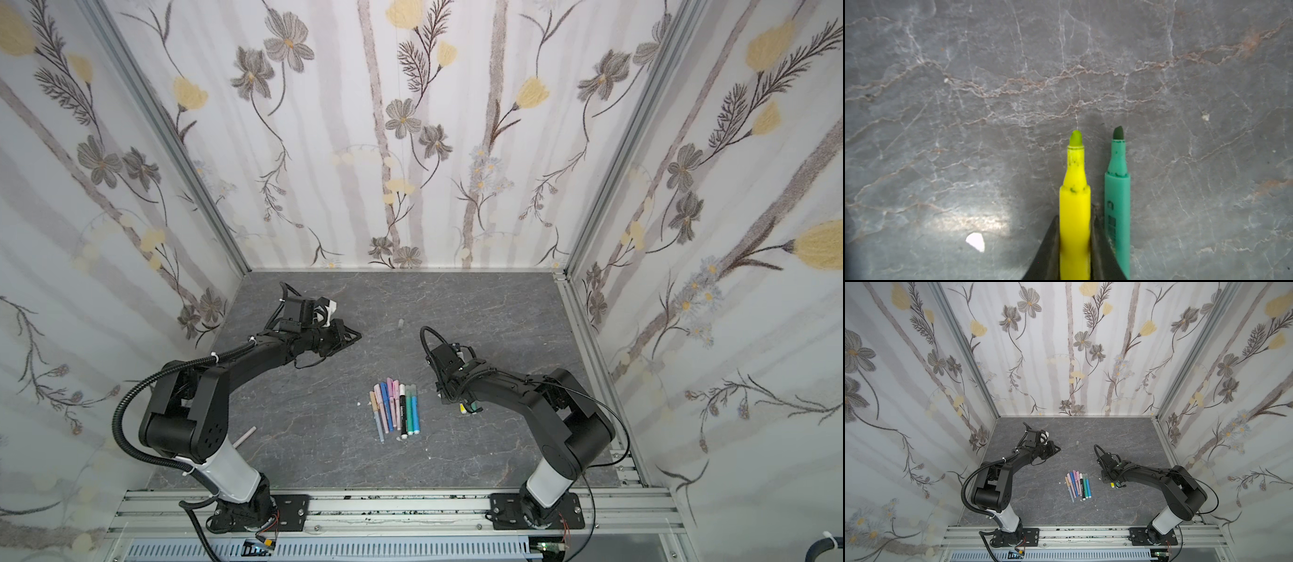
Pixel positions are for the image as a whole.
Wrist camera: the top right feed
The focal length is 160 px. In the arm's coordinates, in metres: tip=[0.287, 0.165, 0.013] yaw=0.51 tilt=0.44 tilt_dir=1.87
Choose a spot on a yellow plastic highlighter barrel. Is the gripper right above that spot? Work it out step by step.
Yellow plastic highlighter barrel: pixel (1075, 198)
Spot straight below the gripper: (1072, 225)
Gap right in the image ≈ -0.001 m
Gap up in the image ≈ 0.023 m
Image right, in the arm's axes = (cos(yaw), sin(yaw)) = (cos(0.51), sin(0.51)) = (0.873, 0.488)
Image up, in the arm's axes = (-sin(yaw), cos(yaw)) = (-0.488, 0.873)
Move = gap right · image right + gap up · image up = -0.001 · (0.873, 0.488) + 0.023 · (-0.488, 0.873) = (-0.012, 0.020) m
Goal = tip + move = (0.287, 0.165) + (-0.012, 0.020) = (0.275, 0.185) m
Length of the move = √((-0.012)² + 0.020²) = 0.023 m
Lined up (within 0.02 m)? 0.023 ≥ 0.02, so no
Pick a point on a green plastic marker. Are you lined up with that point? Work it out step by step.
Green plastic marker: pixel (1117, 194)
Spot straight below the gripper: (1072, 225)
Gap right in the image ≈ 0.024 m
Gap up in the image ≈ 0.019 m
Image right, in the arm's axes = (cos(yaw), sin(yaw)) = (cos(0.51), sin(0.51)) = (0.873, 0.488)
Image up, in the arm's axes = (-sin(yaw), cos(yaw)) = (-0.488, 0.873)
Move = gap right · image right + gap up · image up = 0.024 · (0.873, 0.488) + 0.019 · (-0.488, 0.873) = (0.012, 0.028) m
Goal = tip + move = (0.287, 0.165) + (0.012, 0.028) = (0.299, 0.193) m
Length of the move = √(0.012² + 0.028²) = 0.030 m
Lined up (within 0.02 m)? 0.030 ≥ 0.02, so no
